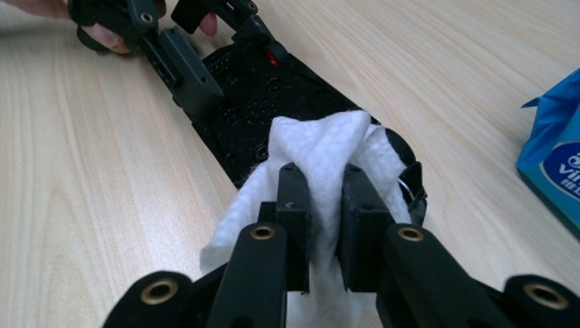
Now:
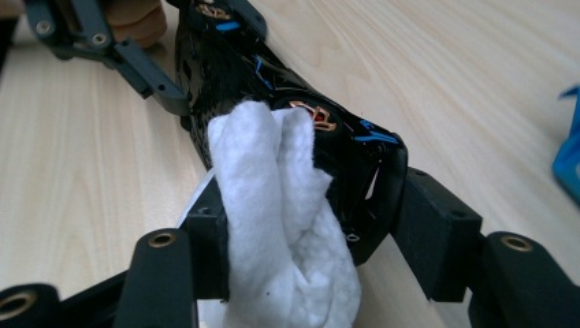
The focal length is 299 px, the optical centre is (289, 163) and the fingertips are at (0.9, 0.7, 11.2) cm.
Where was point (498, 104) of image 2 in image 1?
[468, 112]
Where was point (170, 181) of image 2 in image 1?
[167, 191]
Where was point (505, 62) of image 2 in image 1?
[468, 75]
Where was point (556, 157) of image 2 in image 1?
[518, 158]
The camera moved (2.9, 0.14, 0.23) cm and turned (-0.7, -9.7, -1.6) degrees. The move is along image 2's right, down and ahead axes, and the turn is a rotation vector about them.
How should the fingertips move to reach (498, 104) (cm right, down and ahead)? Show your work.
In image 1: (468, 112)
Lens distortion: small
With the camera's turn undone = (468, 112) rotated by (0.7, 9.7, 1.6) degrees = (548, 108)
Shift in x = 548 - 498 = 50 px
Pixels from centre = 548 - 289 = 259 px
Depth = (focal length · move right - pixels from centre · move ahead) / shift = (299 · 2.9 - 259 · 0.23) / 50 = (867.1 - 59.57) / 50 = 807.53 / 50 = 16.2 cm
Right of the camera = (x - centre x) · depth / focal length = (498 - 289) · 16.2 / 299 = 11.3 cm
Down from the camera = (y - centre y) · depth / focal length = (104 - 163) · 16.2 / 299 = -3.2 cm
From the fingertips = (right, down, depth) - fingertips = (11.3, -3.2, 16.2) - (0.9, 0.7, 11.2) = (10.4, -3.9, 5.0) cm
Between the fingers? no
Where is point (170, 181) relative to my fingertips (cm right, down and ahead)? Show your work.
In image 1: (167, 191)
Lens distortion: small
With the camera's turn undone = (167, 191) rotated by (0.7, 9.7, 1.6) degrees = (222, 183)
Shift in x = 222 - 170 = 52 px
Pixels from centre = 222 - 289 = -67 px
Depth = (focal length · move right - pixels from centre · move ahead) / shift = (299 · 2.9 - (-67) · 0.23) / 52 = (867.1 - (-15.41)) / 52 = 882.51 / 52 = 17.0 cm
Right of the camera = (x - centre x) · depth / focal length = (170 - 289) · 17.0 / 299 = -6.8 cm
Down from the camera = (y - centre y) · depth / focal length = (181 - 163) · 17.0 / 299 = 1.0 cm
From the fingertips = (right, down, depth) - fingertips = (-6.8, 1.0, 17.0) - (0.9, 0.7, 11.2) = (-7.7, 0.3, 5.8) cm
Between the fingers? no
